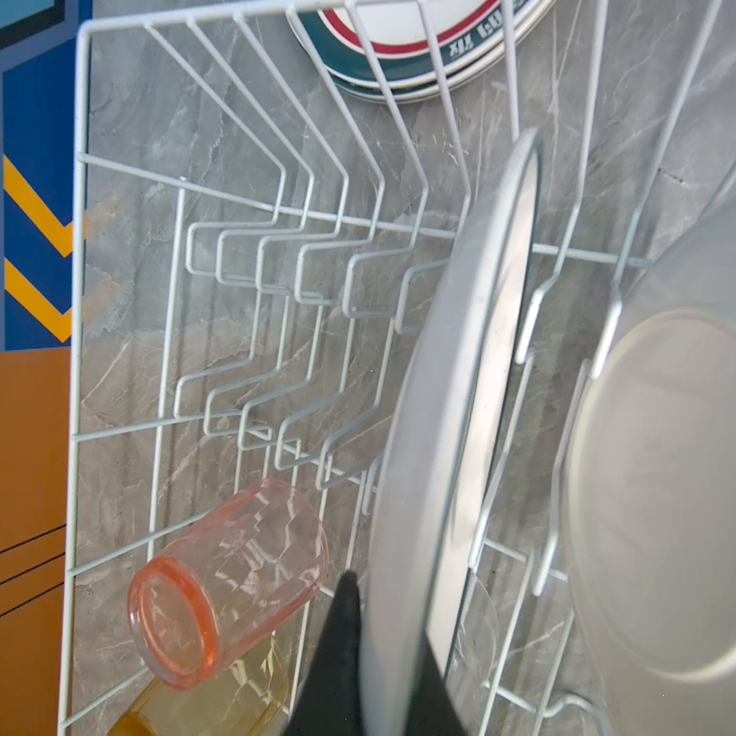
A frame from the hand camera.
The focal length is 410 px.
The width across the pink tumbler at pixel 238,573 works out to 0.070 m.
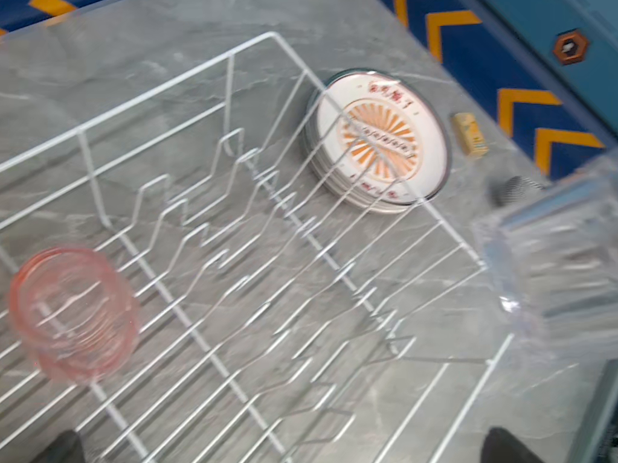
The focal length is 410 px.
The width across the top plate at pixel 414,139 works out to 0.173 m.
